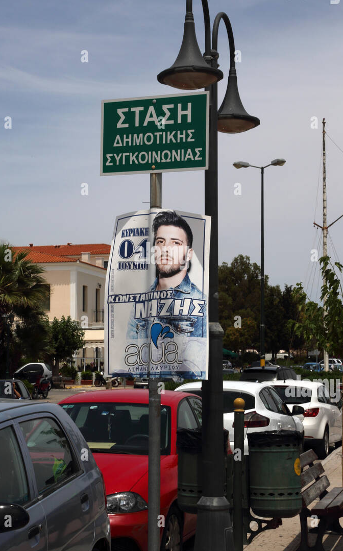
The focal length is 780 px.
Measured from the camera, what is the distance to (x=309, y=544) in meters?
8.02

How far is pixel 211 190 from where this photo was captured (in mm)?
5957

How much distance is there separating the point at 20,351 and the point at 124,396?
2709cm

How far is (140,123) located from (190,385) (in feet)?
30.6

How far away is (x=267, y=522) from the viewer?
22.7ft

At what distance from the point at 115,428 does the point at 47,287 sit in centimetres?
2738

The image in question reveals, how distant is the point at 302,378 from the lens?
35.1 meters

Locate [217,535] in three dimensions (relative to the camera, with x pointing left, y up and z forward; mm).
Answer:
(-312, -1776, 5327)

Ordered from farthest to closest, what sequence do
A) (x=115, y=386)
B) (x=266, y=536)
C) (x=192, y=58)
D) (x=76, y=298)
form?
(x=76, y=298), (x=115, y=386), (x=266, y=536), (x=192, y=58)

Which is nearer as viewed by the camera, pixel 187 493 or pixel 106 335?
pixel 106 335

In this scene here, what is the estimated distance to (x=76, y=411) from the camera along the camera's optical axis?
26.0 ft

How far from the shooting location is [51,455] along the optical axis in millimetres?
4727

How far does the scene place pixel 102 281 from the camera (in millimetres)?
72236

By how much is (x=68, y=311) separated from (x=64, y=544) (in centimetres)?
6149

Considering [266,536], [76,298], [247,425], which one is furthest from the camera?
[76,298]

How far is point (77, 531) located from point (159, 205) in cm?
197

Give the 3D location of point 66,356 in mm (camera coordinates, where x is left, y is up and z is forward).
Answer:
(7402, -5663, 54663)

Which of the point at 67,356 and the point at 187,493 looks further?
the point at 67,356

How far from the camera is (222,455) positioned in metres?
5.51

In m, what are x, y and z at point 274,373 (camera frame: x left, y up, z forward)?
(-2.80, -2.65, 21.24)

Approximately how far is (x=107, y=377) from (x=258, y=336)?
73163 millimetres

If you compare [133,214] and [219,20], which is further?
[219,20]

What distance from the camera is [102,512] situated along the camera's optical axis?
16.9 feet
